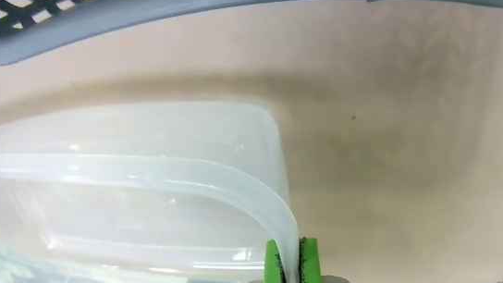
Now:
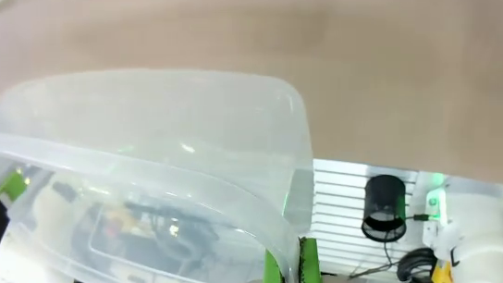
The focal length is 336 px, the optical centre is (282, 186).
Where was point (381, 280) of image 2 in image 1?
out of view
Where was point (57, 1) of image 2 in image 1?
out of view
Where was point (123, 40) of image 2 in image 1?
out of view
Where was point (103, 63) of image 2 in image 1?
out of view
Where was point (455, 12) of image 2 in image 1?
[93, 88]
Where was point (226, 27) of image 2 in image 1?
out of view
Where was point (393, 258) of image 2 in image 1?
out of view
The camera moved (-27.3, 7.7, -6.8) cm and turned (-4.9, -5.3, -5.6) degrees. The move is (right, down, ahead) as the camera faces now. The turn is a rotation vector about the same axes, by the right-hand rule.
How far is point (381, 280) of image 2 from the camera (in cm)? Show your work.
In image 1: out of view, so can't triangulate
Depth ≈ 84.1 cm
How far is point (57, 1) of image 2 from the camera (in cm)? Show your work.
In image 1: out of view, so can't triangulate
Depth ≈ 34.4 cm
